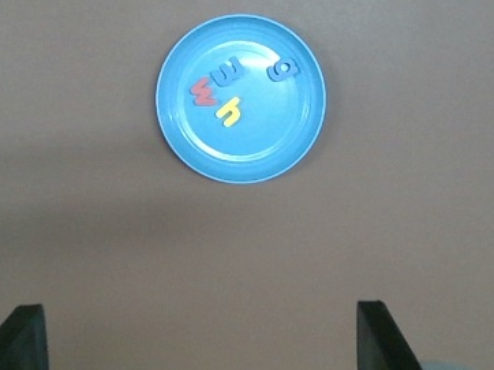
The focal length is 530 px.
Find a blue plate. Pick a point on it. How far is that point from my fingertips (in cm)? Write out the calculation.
Where the fingertips would meet: pixel (202, 310), depth ≈ 16.4 cm
Blue plate: pixel (242, 88), depth ≈ 63.0 cm
Forward = object depth - fingertip depth = 63.0 - 16.4 = 46.6 cm
Right of the fingertips ≈ 1.6 cm
Down from the fingertips ≈ -9.6 cm
Distance = √(forward² + right² + down²) = √(46.6² + 1.6² + (-9.6)²) = 47.6 cm
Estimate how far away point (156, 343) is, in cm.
66.8
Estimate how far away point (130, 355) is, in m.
0.670
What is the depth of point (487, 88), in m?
0.640
